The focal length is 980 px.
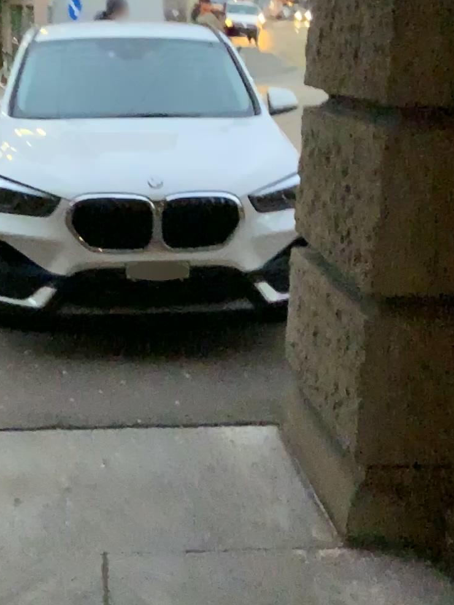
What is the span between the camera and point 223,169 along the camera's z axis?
4.84 meters

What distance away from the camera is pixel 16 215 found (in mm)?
4774

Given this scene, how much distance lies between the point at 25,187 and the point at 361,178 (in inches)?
92.5

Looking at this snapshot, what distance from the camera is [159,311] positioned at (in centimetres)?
497

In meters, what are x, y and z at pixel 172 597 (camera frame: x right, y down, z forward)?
(-0.15, 0.81, 2.63)

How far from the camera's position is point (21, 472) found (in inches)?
135

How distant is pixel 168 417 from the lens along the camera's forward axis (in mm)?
4023

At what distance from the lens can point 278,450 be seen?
369 centimetres

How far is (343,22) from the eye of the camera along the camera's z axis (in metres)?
2.99

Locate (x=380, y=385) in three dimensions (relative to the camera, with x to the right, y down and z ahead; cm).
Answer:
(44, 24, 284)

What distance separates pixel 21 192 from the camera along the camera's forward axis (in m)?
4.77

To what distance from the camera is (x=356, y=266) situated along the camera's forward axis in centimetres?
286

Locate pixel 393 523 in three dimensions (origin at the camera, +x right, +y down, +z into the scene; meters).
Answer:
(0.50, 0.67, 2.96)
